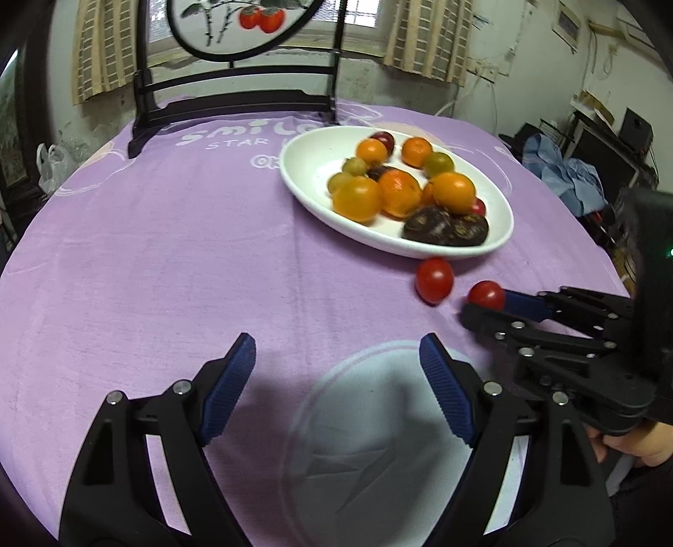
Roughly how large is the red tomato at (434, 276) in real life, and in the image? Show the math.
True span: about 3.2 cm
Edge pixels: (432, 304), (436, 257)
Span in pixels = sqrt((436 - 432)^2 + (304 - 257)^2) = 47 px
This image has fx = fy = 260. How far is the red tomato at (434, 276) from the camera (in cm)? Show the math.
Depth = focal length * true span / span in pixels = 260 * 3.2 / 47 = 17.7 cm
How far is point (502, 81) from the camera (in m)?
0.81
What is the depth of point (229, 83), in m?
0.76
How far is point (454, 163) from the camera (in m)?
0.31
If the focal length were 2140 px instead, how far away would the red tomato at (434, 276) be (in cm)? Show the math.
Depth = focal length * true span / span in pixels = 2140 * 3.2 / 47 = 145.7 cm
